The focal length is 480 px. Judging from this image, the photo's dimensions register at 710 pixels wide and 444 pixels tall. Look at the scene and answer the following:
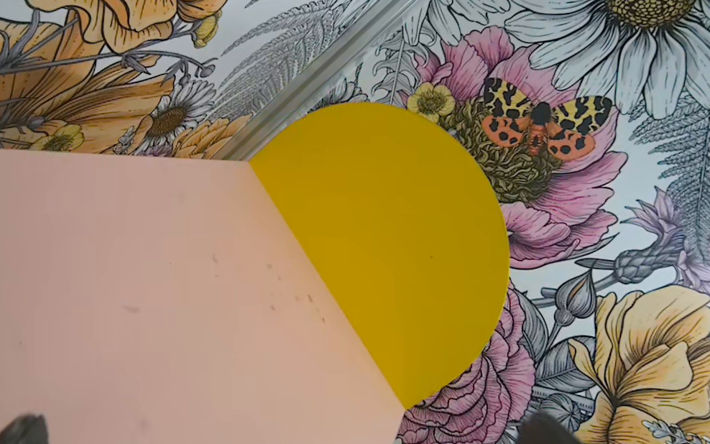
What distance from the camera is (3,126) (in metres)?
0.359

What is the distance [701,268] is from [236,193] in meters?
0.617

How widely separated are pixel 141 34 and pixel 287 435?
1.077ft

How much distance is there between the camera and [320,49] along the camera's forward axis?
682mm

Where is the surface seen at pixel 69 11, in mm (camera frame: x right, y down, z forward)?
(-206, -141, 312)

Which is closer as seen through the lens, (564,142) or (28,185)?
(28,185)

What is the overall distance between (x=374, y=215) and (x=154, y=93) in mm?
287

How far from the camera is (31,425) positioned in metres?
0.085

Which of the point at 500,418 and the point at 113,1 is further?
the point at 500,418

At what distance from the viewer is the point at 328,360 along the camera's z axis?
0.299 meters

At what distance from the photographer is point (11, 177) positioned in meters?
0.162

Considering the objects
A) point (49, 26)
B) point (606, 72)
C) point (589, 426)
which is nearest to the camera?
point (49, 26)

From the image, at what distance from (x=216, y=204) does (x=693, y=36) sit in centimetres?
64.3

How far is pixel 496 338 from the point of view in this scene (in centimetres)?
73.6

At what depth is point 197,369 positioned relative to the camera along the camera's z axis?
19.7cm

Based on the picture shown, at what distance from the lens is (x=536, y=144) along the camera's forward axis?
2.271 ft

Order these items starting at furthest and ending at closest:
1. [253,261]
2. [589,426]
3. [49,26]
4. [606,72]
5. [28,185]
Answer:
[589,426] > [606,72] > [49,26] > [253,261] > [28,185]

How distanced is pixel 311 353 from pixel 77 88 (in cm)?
29.9

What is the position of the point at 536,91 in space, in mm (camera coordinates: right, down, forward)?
(239, -168, 683)

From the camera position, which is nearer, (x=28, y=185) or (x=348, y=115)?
(x=28, y=185)

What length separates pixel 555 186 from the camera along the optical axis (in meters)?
0.694

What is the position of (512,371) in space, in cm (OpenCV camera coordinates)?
(21.0, 19.0, 73.6)

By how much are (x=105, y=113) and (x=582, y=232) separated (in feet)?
1.992
